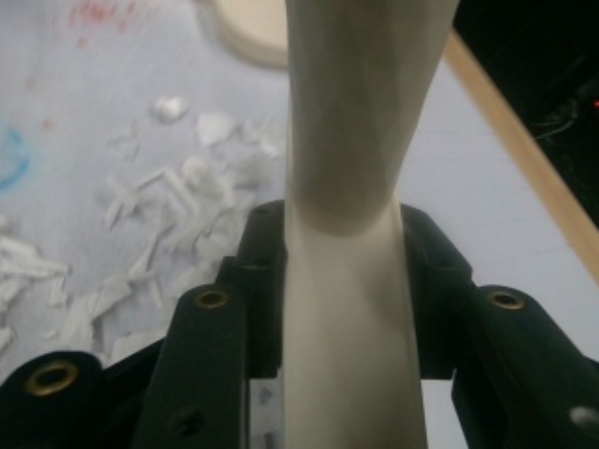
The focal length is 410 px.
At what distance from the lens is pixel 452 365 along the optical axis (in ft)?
0.263

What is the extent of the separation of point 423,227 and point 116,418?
71 mm

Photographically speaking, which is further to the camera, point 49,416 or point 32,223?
point 32,223

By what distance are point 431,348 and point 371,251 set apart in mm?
23

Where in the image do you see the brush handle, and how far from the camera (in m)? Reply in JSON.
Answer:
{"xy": [347, 281], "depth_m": 0.085}

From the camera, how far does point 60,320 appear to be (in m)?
0.158

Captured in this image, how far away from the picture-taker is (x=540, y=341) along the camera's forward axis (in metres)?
0.061

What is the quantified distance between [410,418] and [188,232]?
5.96 inches

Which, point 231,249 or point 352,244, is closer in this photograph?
point 352,244

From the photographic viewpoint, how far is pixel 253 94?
0.275 meters

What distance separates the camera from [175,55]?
0.872 feet

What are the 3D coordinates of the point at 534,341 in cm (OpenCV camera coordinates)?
(3.6, 1.8, 6.1)

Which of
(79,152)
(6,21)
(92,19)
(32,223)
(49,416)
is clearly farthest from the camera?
(92,19)

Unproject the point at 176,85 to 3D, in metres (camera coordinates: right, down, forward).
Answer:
(-0.076, -0.086, 0.251)

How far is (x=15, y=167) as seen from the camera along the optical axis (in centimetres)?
18.5

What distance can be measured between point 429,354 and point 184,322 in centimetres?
4.8

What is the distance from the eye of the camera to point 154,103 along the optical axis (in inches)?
9.29

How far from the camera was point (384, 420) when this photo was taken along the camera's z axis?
0.230ft
